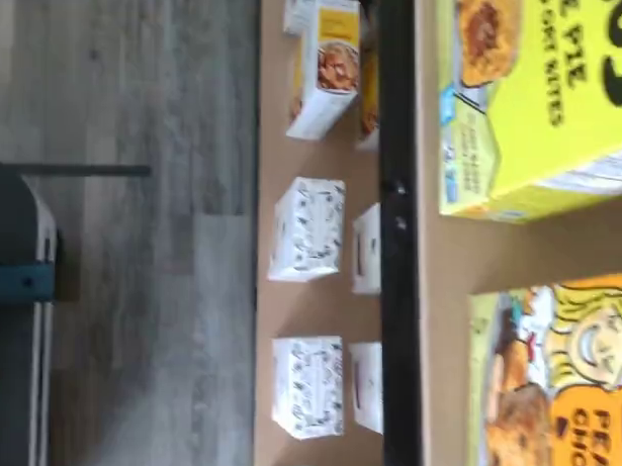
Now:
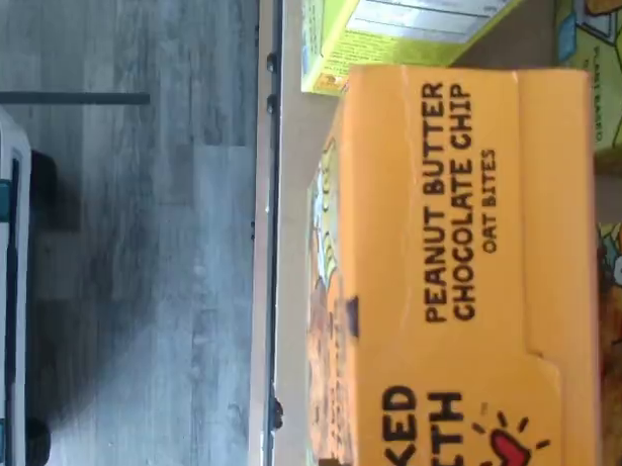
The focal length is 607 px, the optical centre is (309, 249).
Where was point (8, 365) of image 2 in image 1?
[39, 442]
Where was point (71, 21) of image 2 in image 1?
[73, 95]
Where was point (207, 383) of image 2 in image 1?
[207, 451]
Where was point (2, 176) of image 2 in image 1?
[39, 256]
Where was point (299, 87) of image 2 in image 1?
[438, 210]
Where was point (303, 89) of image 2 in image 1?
[444, 212]
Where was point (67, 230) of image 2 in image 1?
[66, 299]
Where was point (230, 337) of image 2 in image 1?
[229, 403]
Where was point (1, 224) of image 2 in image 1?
[37, 304]
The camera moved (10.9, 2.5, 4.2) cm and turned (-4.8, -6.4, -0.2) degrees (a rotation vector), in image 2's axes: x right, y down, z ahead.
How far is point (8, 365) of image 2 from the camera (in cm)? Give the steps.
Same point in image 1: (39, 442)
Lens distortion: small
Without the rotation = (39, 442) rotated by (4.8, 6.4, 0.2) degrees = (121, 380)
Shift in x = 121 − 8 = 113 px
Pixels from centre = 121 − 309 = -188 px
Depth = (focal length × move right − pixels from centre × move ahead) ÷ shift = (607 × 10.9 − (-188) × 4.2) ÷ 113 = (6616.3 − (-789.6)) ÷ 113 = 7405.9 ÷ 113 = 65.5 cm
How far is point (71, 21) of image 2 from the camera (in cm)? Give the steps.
Same point in image 1: (73, 95)
Lens distortion: small
Without the rotation = (73, 95) rotated by (4.8, 6.4, 0.2) degrees = (144, 46)
Shift in x = 144 − 71 = 73 px
Pixels from centre = 144 − 309 = -165 px
Depth = (focal length × move right − pixels from centre × move ahead) ÷ shift = (607 × 10.9 − (-165) × 4.2) ÷ 73 = (6616.3 − (-693)) ÷ 73 = 7309.3 ÷ 73 = 100.1 cm
